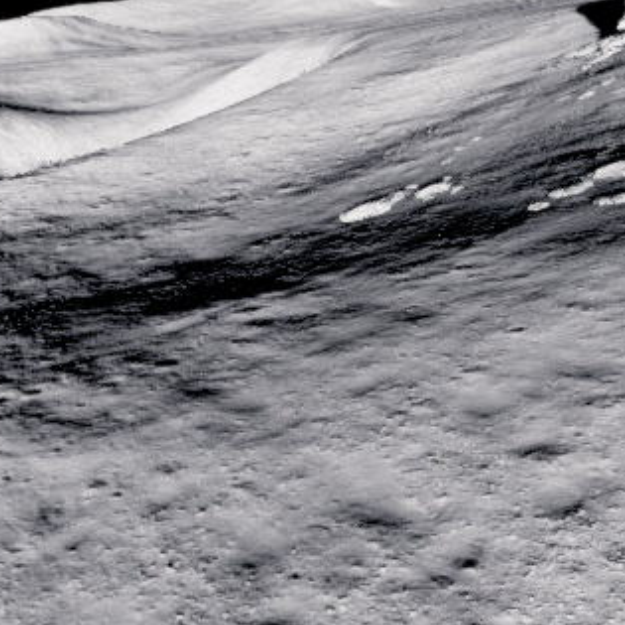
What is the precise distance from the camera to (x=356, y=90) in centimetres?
5120

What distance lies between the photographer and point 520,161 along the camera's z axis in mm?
24333

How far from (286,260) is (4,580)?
14.0 m

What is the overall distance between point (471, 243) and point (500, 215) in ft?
7.22

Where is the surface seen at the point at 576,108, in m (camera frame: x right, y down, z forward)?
(11.24, -8.98, 29.08)

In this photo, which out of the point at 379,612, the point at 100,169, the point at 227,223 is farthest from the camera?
the point at 100,169

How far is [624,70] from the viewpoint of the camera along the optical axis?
1266 inches

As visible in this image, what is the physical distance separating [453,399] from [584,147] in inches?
620

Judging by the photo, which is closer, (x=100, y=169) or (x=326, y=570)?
(x=326, y=570)

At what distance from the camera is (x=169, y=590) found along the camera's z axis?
8.61m

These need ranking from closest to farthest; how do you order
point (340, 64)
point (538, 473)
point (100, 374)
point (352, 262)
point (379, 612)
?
point (379, 612)
point (538, 473)
point (100, 374)
point (352, 262)
point (340, 64)

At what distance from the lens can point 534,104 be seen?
33000 millimetres

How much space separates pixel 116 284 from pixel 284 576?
18.4 m

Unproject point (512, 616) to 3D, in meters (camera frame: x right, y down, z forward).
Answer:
(2.07, 3.22, 7.34)

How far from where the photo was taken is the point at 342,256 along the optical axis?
65.0ft

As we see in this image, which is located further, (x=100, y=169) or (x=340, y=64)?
(x=340, y=64)

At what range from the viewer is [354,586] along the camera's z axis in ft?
26.5

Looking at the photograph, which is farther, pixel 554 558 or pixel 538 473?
pixel 538 473

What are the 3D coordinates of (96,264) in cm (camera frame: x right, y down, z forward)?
(-1027, -228, 2873)

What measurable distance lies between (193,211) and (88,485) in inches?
1047

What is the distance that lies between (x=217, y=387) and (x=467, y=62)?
4207cm

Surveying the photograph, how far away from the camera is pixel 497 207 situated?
19699 mm

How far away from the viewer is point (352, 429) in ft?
35.6
